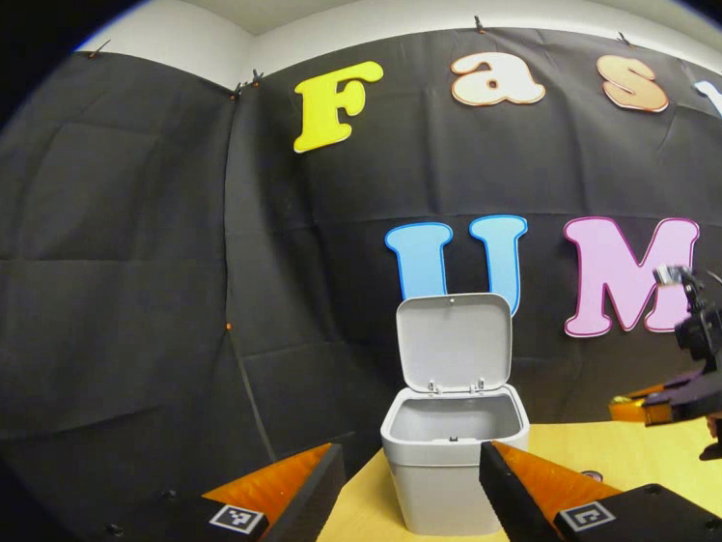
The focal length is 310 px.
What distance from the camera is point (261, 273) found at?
877mm

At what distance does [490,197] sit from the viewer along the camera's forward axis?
63.7 cm

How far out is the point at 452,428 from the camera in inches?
20.91

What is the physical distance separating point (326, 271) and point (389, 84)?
25.04 inches

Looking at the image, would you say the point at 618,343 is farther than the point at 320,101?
No

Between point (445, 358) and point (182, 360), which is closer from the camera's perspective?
point (445, 358)

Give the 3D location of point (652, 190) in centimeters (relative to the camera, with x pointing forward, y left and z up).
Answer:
(45.1, -64.4, 24.6)

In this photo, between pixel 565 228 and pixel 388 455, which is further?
pixel 565 228

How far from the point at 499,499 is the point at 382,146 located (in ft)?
2.648

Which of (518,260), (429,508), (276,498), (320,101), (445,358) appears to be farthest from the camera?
(320,101)

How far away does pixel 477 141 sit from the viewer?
634 mm

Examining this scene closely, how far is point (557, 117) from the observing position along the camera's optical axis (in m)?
0.540

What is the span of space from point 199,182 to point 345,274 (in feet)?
1.773

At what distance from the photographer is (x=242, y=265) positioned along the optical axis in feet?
2.823

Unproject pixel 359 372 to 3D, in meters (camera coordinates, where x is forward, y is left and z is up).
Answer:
(0.878, 0.011, -0.341)

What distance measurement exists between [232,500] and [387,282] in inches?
28.33

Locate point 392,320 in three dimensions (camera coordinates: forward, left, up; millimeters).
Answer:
(800, -82, -147)

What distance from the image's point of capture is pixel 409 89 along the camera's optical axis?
0.700 meters

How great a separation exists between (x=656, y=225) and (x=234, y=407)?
48.51 inches

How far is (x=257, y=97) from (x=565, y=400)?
1.444 metres

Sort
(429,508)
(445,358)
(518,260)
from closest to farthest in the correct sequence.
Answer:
(429,508) < (445,358) < (518,260)

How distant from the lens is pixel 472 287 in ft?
2.245

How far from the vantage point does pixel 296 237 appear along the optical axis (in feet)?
2.846
